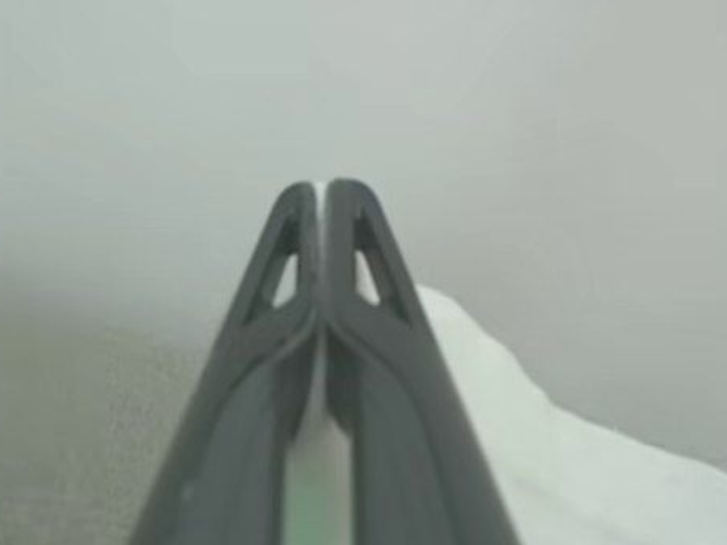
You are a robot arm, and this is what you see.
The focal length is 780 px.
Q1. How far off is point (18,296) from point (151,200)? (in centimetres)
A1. Approximately 12.1 cm

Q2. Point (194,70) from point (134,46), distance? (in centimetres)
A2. Approximately 4.1 cm

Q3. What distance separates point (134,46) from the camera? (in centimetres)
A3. Approximately 46.9 cm

